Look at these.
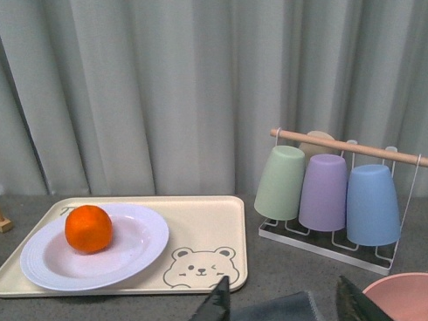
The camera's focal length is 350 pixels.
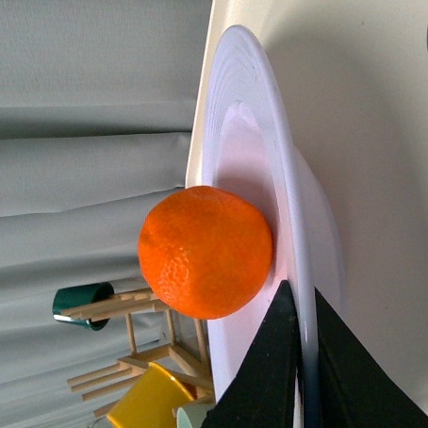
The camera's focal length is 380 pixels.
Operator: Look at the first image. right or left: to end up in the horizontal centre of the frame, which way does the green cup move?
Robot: left
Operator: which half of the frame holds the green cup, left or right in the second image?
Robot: left
